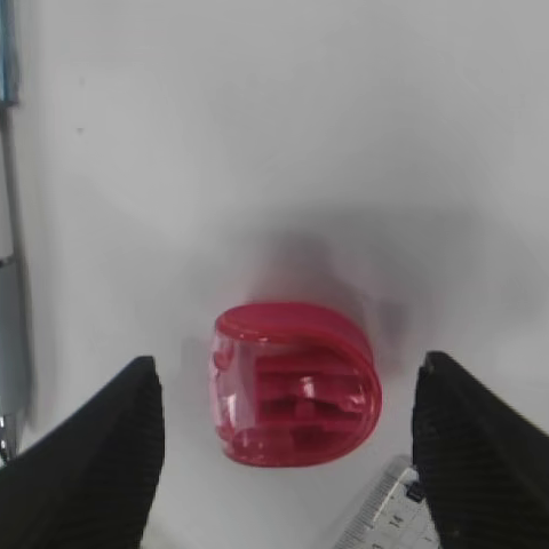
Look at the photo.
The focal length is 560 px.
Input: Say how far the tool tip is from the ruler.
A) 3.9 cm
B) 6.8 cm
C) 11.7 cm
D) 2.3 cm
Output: B
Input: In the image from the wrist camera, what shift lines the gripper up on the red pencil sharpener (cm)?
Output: Right 0.2 cm, down 0.9 cm.
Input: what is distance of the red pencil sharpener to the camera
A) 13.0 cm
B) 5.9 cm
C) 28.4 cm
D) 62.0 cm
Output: A
